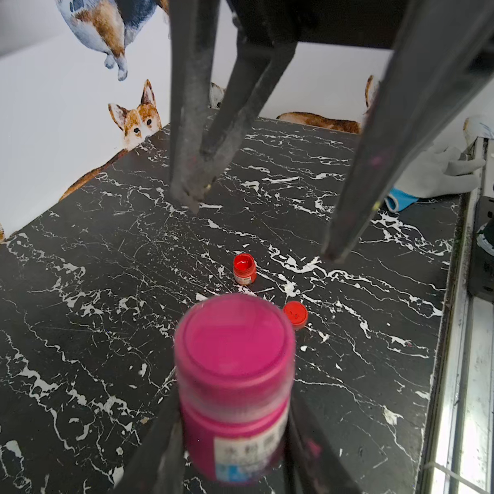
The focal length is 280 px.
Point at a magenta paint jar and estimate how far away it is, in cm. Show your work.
Pixel: (235, 335)
Edges: (178, 388), (290, 388)
Span in the image = 290 - 178 = 112 px
Real span ≈ 2.8 cm
Distance = focal length × real span / span in the image = 280 × 2.8 / 112 = 7.0 cm
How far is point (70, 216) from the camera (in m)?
0.551
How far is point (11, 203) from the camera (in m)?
0.550
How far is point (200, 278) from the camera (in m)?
0.422
